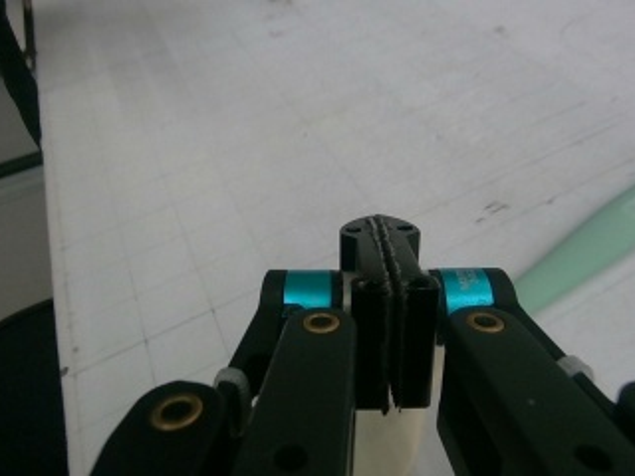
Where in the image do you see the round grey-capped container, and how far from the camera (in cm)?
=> not in this picture
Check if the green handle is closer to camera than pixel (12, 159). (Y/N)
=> Y
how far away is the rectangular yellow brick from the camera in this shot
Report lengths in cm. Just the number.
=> not visible
